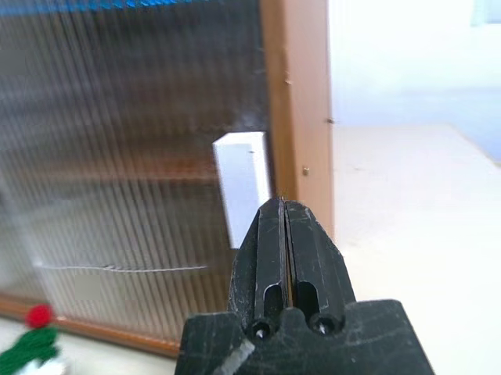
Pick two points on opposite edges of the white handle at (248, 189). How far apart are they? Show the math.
Physical size ≈ 2.2 cm
Endpoints: (220, 192), (270, 187)
Size in pixels = √((270 - 220)² + (192 - 187)²) = 50 px
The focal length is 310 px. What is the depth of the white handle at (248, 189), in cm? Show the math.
Depth = focal length · physical size / size in pixels = 310 · 2.2 / 50 = 13.6 cm
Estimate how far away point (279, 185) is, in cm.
13.8
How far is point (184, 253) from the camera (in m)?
0.20
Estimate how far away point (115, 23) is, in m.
0.15
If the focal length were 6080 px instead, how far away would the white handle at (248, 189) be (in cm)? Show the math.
Depth = focal length · physical size / size in pixels = 6080 · 2.2 / 50 = 267.5 cm
